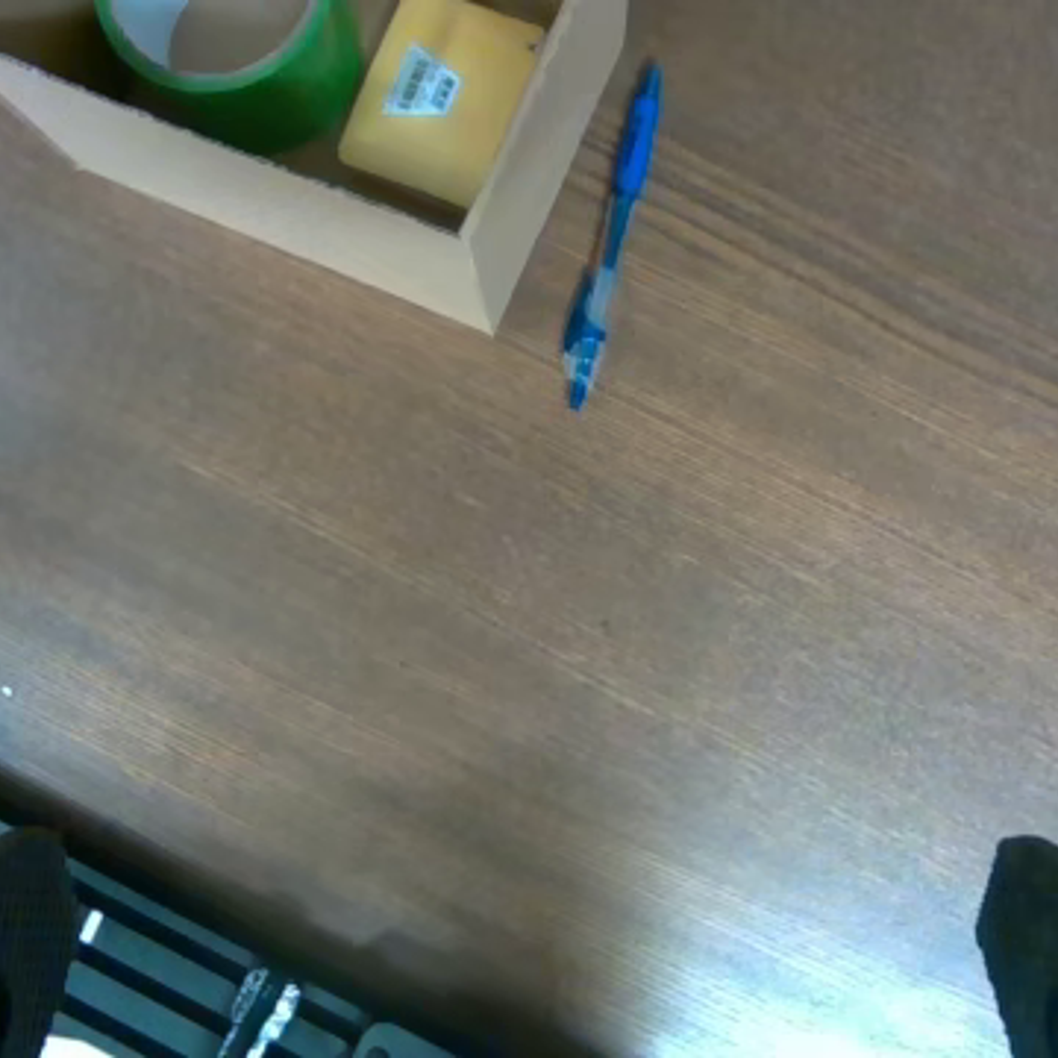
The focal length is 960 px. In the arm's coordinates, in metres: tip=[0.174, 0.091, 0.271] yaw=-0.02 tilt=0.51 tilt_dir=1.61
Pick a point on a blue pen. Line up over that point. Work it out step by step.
Blue pen: pixel (583, 348)
Where the gripper would land: (558, 672)
Offset right in the image ≈ 0.009 m
Offset up in the image ≈ 0.127 m
Image right, in the arm's axes = (cos(yaw), sin(yaw)) = (cos(-0.02), sin(-0.02)) = (1.000, -0.020)
Image up, in the arm's axes = (-sin(yaw), cos(yaw)) = (0.020, 1.000)
Move = offset right × image right + offset up × image up = 0.009 × (1.000, -0.020) + 0.127 × (0.020, 1.000) = (0.012, 0.127) m
Goal = tip + move = (0.174, 0.091) + (0.012, 0.127) = (0.186, 0.218) m
Length of the move = √(0.012² + 0.127²) = 0.128 m
Lined up already (within 0.02 m)? 0.128 ≥ 0.02, so no
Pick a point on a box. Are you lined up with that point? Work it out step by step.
Box: pixel (439, 254)
Where the gripper would land: (558, 672)
Offset right in the image ≈ -0.038 m
Offset up in the image ≈ 0.139 m
Image right, in the arm's axes = (cos(yaw), sin(yaw)) = (cos(-0.02), sin(-0.02)) = (1.000, -0.020)
Image up, in the arm's axes = (-sin(yaw), cos(yaw)) = (0.020, 1.000)
Move = offset right × image right + offset up × image up = -0.038 × (1.000, -0.020) + 0.139 × (0.020, 1.000) = (-0.035, 0.140) m
Goal = tip + move = (0.174, 0.091) + (-0.035, 0.140) = (0.139, 0.231) m
Length of the move = √((-0.035)² + 0.140²) = 0.144 m
Lined up (within 0.02 m)? 0.144 ≥ 0.02, so no
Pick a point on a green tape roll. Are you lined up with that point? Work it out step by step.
Green tape roll: pixel (268, 104)
Where the gripper would land: (558, 672)
Offset right in the image ≈ -0.111 m
Offset up in the image ≈ 0.217 m
Image right, in the arm's axes = (cos(yaw), sin(yaw)) = (cos(-0.02), sin(-0.02)) = (1.000, -0.020)
Image up, in the arm's axes = (-sin(yaw), cos(yaw)) = (0.020, 1.000)
Move = offset right × image right + offset up × image up = -0.111 × (1.000, -0.020) + 0.217 × (0.020, 1.000) = (-0.107, 0.219) m
Goal = tip + move = (0.174, 0.091) + (-0.107, 0.219) = (0.067, 0.310) m
Length of the move = √((-0.107)² + 0.219²) = 0.244 m
Lined up (within 0.02 m)? 0.244 ≥ 0.02, so no
